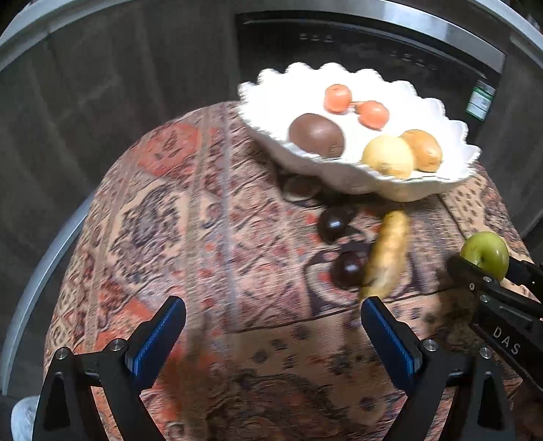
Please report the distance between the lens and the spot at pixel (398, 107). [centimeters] 27.8 cm, roughly.
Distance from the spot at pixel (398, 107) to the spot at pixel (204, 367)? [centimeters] roughly 39.9 cm
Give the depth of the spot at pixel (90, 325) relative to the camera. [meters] The camera is 0.136 m from the spot at pixel (90, 325).
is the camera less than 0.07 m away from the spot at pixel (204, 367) No
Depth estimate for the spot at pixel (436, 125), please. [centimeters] Roughly 23.4 cm from the viewpoint.
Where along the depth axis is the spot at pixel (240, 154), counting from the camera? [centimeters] The camera is 26.0 cm from the spot at pixel (240, 154).
